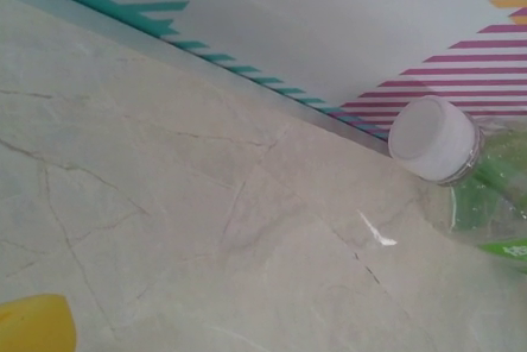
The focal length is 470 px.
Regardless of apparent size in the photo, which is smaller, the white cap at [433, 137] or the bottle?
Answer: The white cap.
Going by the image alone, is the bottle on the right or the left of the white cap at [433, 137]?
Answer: Right.
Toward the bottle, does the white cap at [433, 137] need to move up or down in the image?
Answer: Down.
